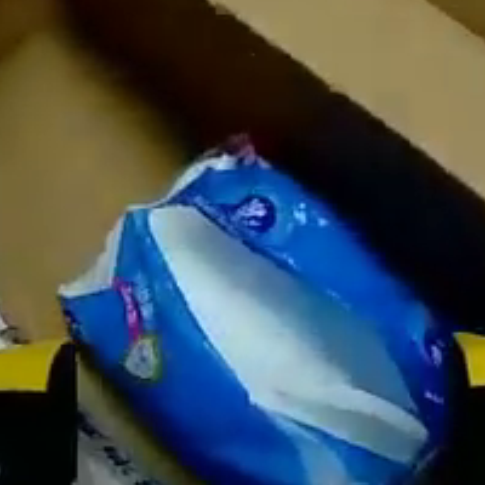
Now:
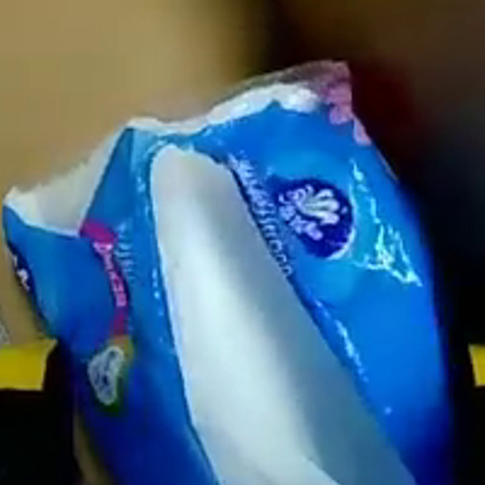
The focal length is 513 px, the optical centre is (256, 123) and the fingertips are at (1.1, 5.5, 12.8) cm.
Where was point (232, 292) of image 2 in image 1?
[218, 267]
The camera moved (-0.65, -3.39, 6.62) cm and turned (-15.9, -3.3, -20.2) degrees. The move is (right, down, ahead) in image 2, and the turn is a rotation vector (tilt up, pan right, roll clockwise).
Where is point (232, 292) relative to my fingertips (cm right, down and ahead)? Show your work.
Match in image 1: (218, 267)
Lens distortion: small
Without the rotation = (218, 267) rotated by (15.9, 3.3, 20.2) degrees = (227, 108)
Shift in y = 108 - 292 = -184 px
Pixels from centre = 108 - 123 = -15 px
Depth = (focal length * move down - pixels from centre * move ahead) / shift = (513 * (-3.39) - (-15) * 6.62) / (-184) = (-1739.07 - (-99.3)) / (-184) = -1639.77 / (-184) = 8.9 cm
Right of the camera ~ -0.4 cm
Down from the camera ~ 3.1 cm
From the fingertips = (right, down, depth) - fingertips = (-0.4, 3.1, 8.9) - (1.1, 5.5, 12.8) = (-1.5, -2.4, -3.9) cm
If I closed now, would that point be between the fingertips? no
